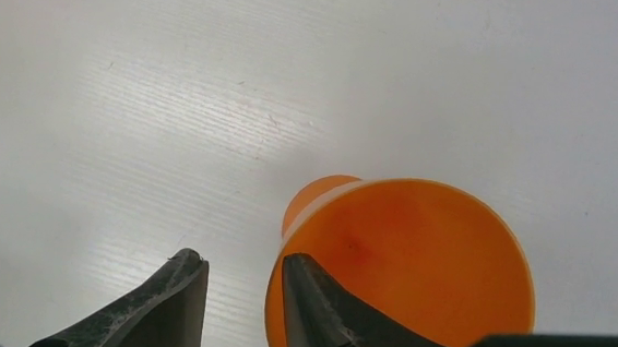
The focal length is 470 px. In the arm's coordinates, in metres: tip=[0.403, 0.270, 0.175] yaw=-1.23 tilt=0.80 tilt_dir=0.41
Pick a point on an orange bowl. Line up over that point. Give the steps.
Orange bowl: at (406, 239)
Going straight down, the gripper lands at: (264, 212)
Gap right in the image ≈ 0.059 m
Gap up in the image ≈ 0.004 m
Image right, in the arm's axes = (cos(yaw), sin(yaw)) = (cos(-1.23), sin(-1.23)) = (0.334, -0.942)
Image up, in the arm's axes = (-sin(yaw), cos(yaw)) = (0.942, 0.334)
Move = gap right × image right + gap up × image up = 0.059 × (0.334, -0.942) + 0.004 × (0.942, 0.334) = (0.023, -0.054) m
Goal = tip + move = (0.403, 0.270) + (0.023, -0.054) = (0.426, 0.216) m
Distance to move = √(0.023² + (-0.054)²) = 0.059 m
Lined up before moving (within 0.02 m)? 0.059 ≥ 0.02, so no
